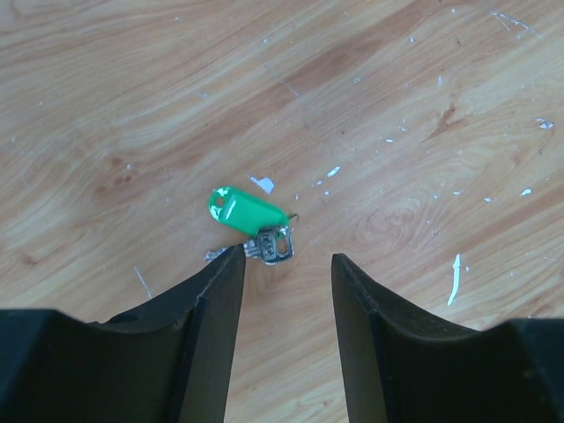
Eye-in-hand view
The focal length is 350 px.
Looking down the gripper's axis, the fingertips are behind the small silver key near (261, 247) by 3.5 centimeters.
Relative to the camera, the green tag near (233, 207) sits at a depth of 20.2 centimeters.
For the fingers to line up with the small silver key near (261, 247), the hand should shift 1.6 centimeters to the left.
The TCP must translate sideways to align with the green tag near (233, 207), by 3.2 centimeters to the left.
